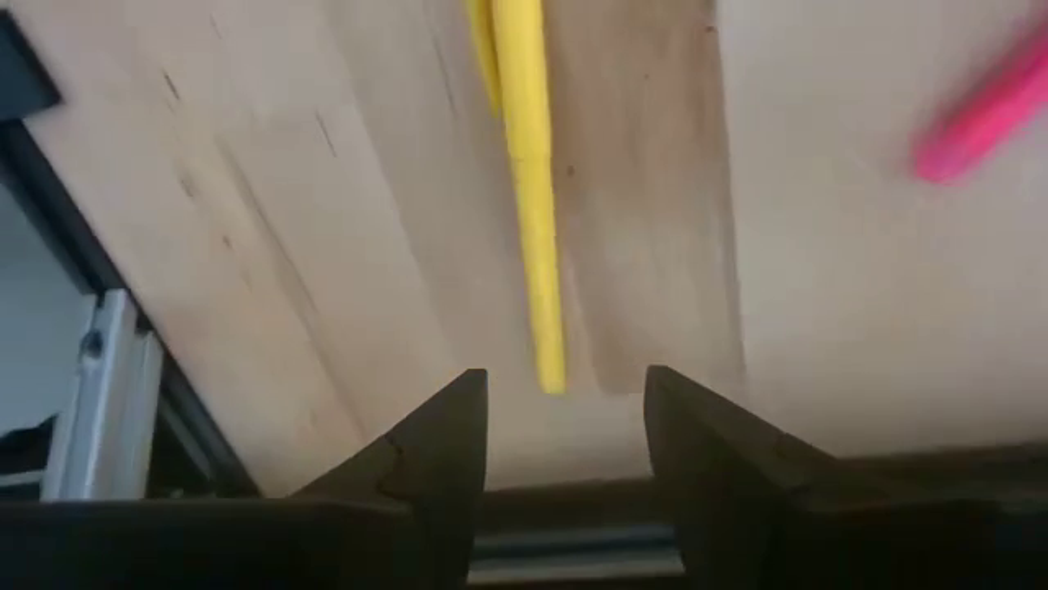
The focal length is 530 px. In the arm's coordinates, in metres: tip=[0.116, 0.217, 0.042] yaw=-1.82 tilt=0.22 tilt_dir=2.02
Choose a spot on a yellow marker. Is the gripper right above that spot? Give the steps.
Yellow marker: pixel (528, 182)
Going straight down, the gripper lands at: (585, 271)
Error right in the image ≈ -0.015 m
Error up in the image ≈ 0.031 m
Image right, in the arm's axes = (cos(yaw), sin(yaw)) = (cos(-1.82), sin(-1.82)) = (-0.247, -0.969)
Image up, in the arm's axes = (-sin(yaw), cos(yaw)) = (0.969, -0.247)
Move = error right * image right + error up * image up = -0.015 * (-0.247, -0.969) + 0.031 * (0.969, -0.247) = (0.034, 0.007) m
New position = tip + move = (0.116, 0.217) + (0.034, 0.007) = (0.150, 0.224) m
Length of the move = sqrt(0.034^2 + 0.007^2) = 0.035 m
Lined up (within 0.02 m)? 0.035 >= 0.02, so no
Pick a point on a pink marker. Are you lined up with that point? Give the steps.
Pink marker: pixel (981, 118)
Going straight down, the gripper lands at: (585, 271)
Error right in the image ≈ 0.088 m
Error up in the image ≈ 0.048 m
Image right, in the arm's axes = (cos(yaw), sin(yaw)) = (cos(-1.82), sin(-1.82)) = (-0.247, -0.969)
Image up, in the arm's axes = (-sin(yaw), cos(yaw)) = (0.969, -0.247)
Move = error right * image right + error up * image up = 0.088 * (-0.247, -0.969) + 0.048 * (0.969, -0.247) = (0.025, -0.097) m
New position = tip + move = (0.116, 0.217) + (0.025, -0.097) = (0.141, 0.120) m
Length of the move = sqrt(0.025^2 + (-0.097)^2) = 0.100 m
Lined up (within 0.02 m)? 0.100 >= 0.02, so no
